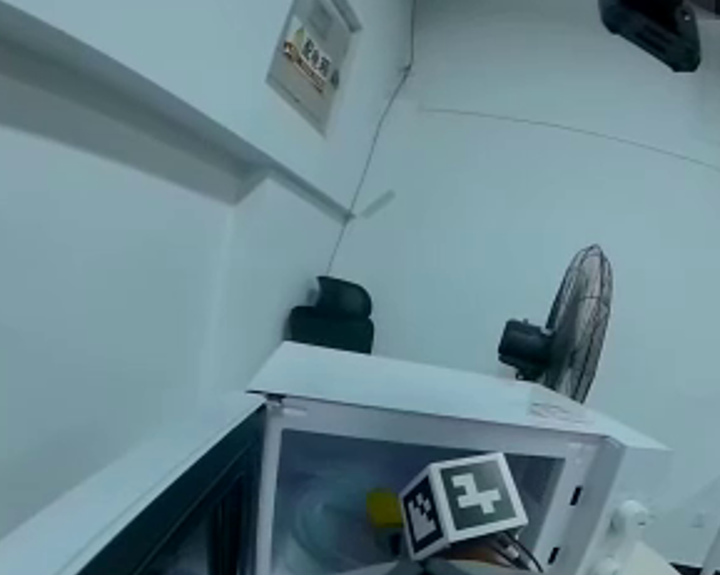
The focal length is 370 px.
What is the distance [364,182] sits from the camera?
199.0cm

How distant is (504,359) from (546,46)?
1.703 metres

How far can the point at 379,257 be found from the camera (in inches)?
76.30

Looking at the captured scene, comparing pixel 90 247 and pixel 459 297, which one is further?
pixel 459 297

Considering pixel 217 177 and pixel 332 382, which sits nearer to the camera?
pixel 332 382

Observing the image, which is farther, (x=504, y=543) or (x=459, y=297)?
(x=459, y=297)

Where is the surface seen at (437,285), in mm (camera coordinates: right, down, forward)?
(373, -19, 1823)

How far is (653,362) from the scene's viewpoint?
1422mm

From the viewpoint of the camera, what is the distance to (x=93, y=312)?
0.890 meters

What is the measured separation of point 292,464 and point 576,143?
1.901 m

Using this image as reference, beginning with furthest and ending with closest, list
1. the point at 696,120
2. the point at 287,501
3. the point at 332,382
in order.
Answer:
the point at 696,120, the point at 287,501, the point at 332,382

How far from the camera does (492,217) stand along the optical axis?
1.773 meters

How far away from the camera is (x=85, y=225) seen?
848mm

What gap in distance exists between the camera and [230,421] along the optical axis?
22.5cm

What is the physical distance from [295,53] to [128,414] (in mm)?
1292

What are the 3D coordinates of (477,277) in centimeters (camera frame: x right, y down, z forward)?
(55.4, -6.0, 176.1)

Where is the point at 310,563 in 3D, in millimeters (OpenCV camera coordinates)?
(-65, 299, 342)

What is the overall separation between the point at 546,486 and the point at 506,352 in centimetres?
98.6

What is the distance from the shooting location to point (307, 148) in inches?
57.05

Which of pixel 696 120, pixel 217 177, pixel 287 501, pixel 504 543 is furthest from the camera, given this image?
pixel 696 120

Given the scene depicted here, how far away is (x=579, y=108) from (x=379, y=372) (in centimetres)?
191.0

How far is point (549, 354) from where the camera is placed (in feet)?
3.793

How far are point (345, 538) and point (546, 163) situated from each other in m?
1.858
